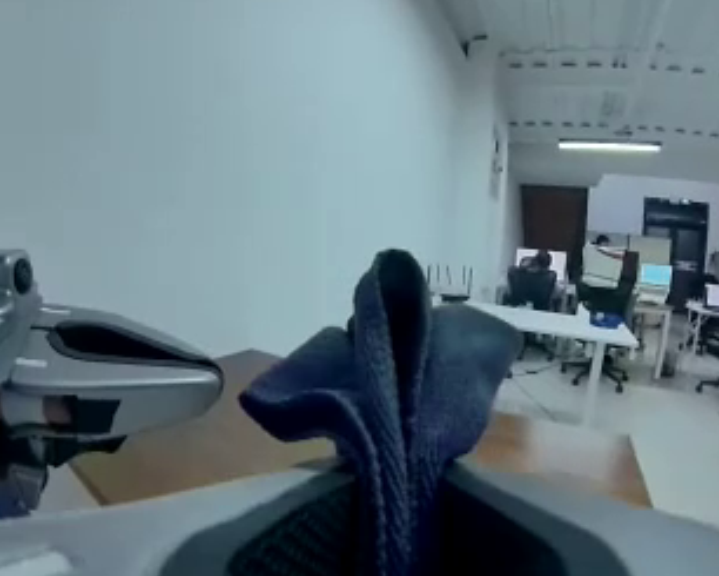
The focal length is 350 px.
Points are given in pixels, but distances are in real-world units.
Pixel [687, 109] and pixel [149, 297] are 431.9 cm apart.
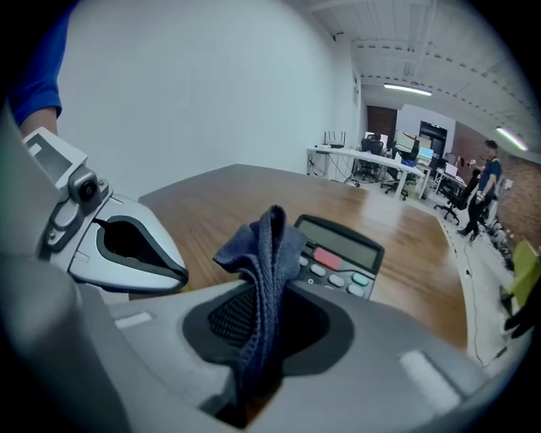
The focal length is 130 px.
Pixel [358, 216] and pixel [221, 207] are 33.4 cm apart.
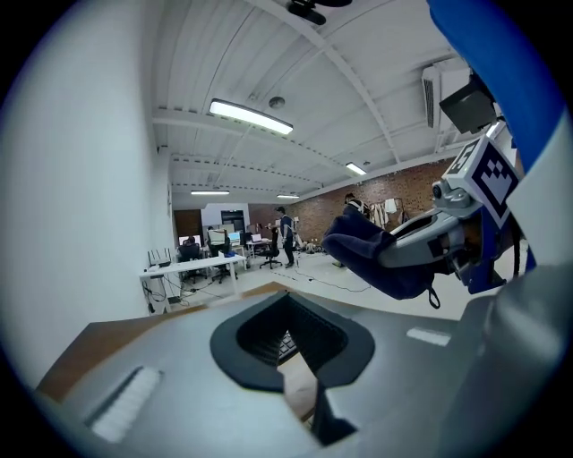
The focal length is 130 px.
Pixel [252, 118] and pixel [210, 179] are 270.5 cm apart.
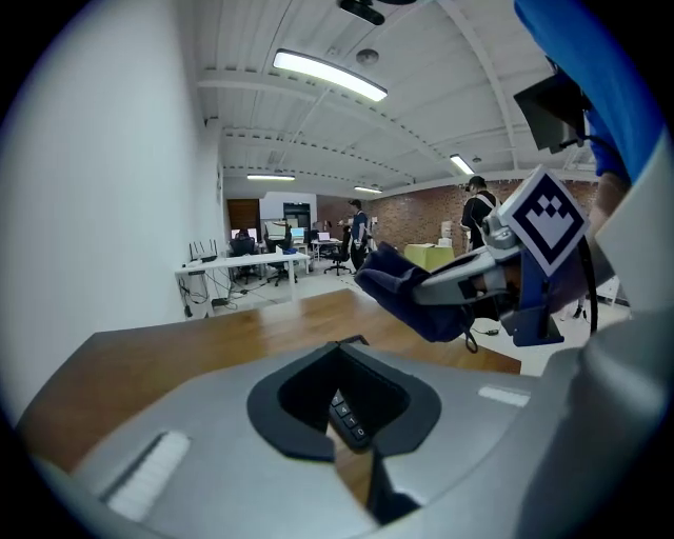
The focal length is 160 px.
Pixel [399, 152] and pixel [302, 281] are 335.4 cm apart.
